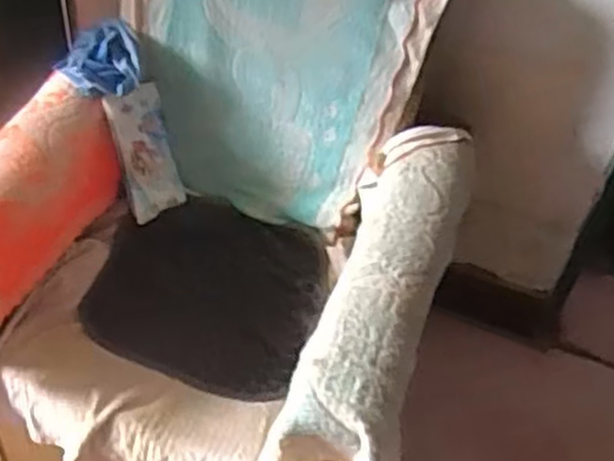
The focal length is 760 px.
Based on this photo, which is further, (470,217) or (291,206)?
(470,217)

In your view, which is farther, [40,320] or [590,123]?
[590,123]

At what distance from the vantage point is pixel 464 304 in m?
1.650

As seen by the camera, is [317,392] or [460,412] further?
[460,412]

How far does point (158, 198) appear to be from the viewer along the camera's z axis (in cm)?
130.6

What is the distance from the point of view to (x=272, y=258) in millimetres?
1304

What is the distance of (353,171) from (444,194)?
0.622 ft

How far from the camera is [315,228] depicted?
1325mm

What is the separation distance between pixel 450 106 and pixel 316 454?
74.3cm

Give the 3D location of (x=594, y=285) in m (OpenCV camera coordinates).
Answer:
(0.675, 0.129, 1.898)

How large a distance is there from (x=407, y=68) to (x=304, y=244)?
342mm

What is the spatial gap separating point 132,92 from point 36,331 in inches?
16.93

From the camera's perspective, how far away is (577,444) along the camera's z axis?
1.504 meters

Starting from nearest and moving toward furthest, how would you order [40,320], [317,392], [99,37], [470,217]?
[317,392] → [40,320] → [99,37] → [470,217]

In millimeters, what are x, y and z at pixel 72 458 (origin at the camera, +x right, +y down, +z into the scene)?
(-341, 330, 1074)

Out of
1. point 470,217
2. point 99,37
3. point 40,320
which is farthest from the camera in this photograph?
point 470,217

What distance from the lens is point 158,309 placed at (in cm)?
121.5

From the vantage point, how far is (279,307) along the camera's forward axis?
48.71 inches

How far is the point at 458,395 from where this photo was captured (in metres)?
1.566

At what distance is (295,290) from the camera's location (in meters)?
1.262

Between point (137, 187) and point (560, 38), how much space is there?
732 millimetres

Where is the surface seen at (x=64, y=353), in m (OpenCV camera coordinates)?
(-0.369, 0.187, 1.124)

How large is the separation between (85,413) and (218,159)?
0.501m
